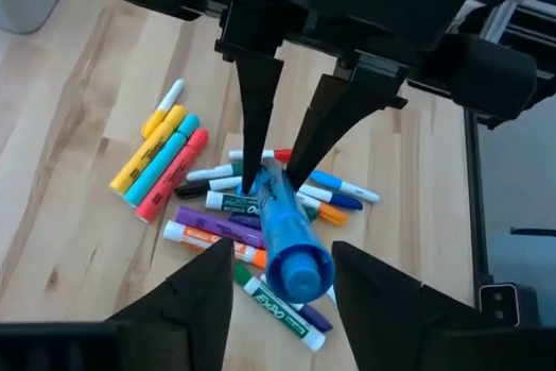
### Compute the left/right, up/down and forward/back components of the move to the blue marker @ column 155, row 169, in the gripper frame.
110 mm left, 41 mm down, 245 mm forward

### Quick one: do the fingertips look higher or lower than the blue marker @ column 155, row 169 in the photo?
lower

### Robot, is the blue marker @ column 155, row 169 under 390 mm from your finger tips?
yes

